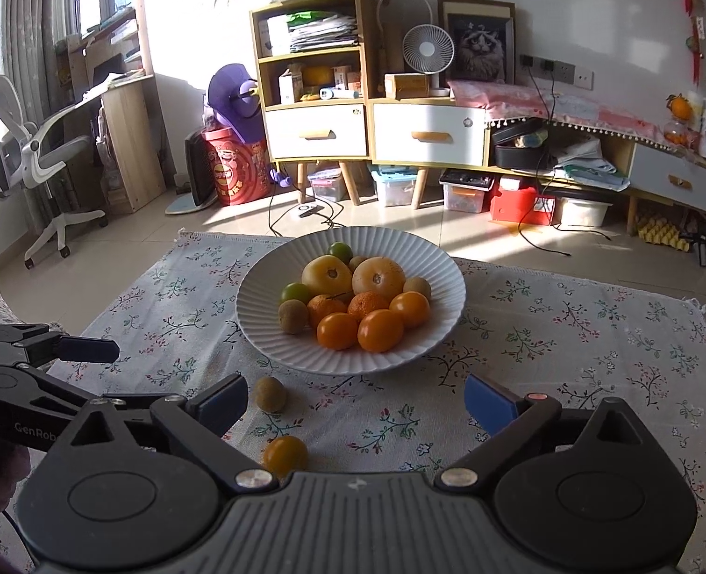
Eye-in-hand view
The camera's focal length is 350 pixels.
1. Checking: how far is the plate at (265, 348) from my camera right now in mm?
Approx. 254 mm.
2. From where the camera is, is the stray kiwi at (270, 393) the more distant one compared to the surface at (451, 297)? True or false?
False.
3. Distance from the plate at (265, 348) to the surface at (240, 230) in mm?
Approx. 1037 mm.
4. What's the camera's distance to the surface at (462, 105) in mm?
Approx. 925 mm.
